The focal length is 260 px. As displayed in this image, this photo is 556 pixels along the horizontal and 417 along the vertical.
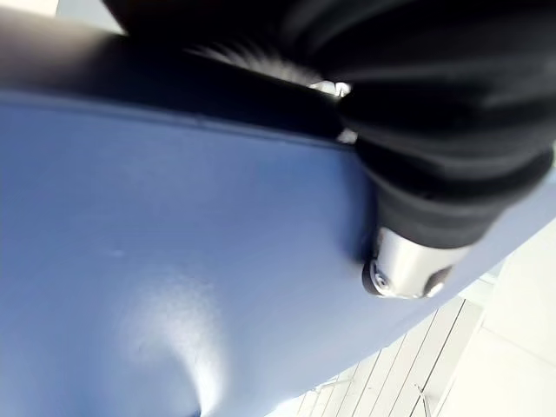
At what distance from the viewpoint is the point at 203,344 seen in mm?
117

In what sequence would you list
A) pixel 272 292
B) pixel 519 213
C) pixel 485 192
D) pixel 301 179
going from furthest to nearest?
1. pixel 519 213
2. pixel 272 292
3. pixel 301 179
4. pixel 485 192

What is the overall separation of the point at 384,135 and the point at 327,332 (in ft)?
0.42

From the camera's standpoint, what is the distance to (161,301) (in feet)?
0.31

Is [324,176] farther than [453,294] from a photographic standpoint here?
No

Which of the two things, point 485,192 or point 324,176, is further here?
point 324,176

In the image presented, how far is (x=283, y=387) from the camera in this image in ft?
0.59

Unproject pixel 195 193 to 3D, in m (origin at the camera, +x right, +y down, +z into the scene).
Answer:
(-0.025, -0.006, 0.072)

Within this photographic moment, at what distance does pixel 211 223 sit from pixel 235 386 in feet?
0.41

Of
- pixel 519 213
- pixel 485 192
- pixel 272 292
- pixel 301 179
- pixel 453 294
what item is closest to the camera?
pixel 485 192

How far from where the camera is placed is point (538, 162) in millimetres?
61

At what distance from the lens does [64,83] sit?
0.05m

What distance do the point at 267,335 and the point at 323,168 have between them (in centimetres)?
9.6

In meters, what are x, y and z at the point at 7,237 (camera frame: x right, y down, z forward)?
(-0.064, 0.005, 0.059)

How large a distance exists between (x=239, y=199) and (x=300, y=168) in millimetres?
21

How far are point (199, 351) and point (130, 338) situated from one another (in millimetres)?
33

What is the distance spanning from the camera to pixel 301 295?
0.12 metres

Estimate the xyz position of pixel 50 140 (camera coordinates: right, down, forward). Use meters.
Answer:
(-0.049, -0.016, 0.055)

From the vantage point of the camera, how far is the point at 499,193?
63mm

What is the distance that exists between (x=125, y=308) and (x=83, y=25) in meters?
0.08

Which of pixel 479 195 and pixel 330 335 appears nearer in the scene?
pixel 479 195

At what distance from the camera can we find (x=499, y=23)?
0.04 meters

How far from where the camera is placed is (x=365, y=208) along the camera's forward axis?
100 millimetres
